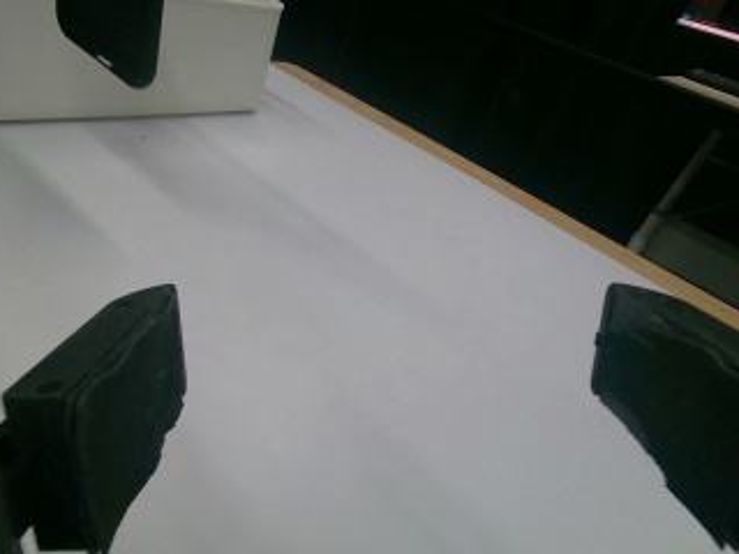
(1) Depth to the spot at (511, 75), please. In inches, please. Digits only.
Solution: 59.4
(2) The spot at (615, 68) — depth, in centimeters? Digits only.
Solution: 102.8
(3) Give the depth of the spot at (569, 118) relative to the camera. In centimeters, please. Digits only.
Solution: 156.6
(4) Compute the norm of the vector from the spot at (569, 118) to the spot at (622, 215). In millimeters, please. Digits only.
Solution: 398
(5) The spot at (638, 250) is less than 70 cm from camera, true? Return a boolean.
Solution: False
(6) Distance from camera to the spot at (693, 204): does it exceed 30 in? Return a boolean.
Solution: True
